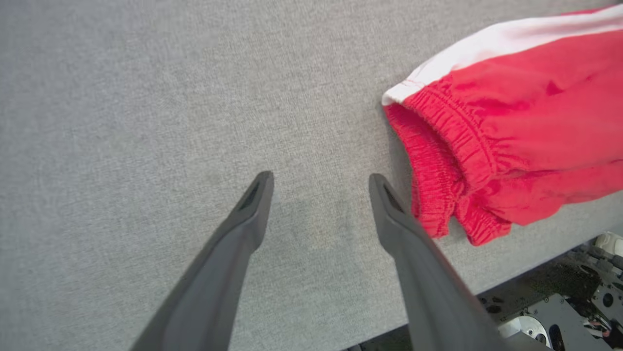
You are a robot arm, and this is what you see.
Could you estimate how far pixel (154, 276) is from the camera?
6 inches

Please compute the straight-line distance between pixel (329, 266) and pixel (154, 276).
4 inches

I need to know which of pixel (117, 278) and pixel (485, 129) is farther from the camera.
Pixel (117, 278)

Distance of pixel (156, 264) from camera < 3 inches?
No

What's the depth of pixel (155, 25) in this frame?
6 inches

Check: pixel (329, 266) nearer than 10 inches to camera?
Yes

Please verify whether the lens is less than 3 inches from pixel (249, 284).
No

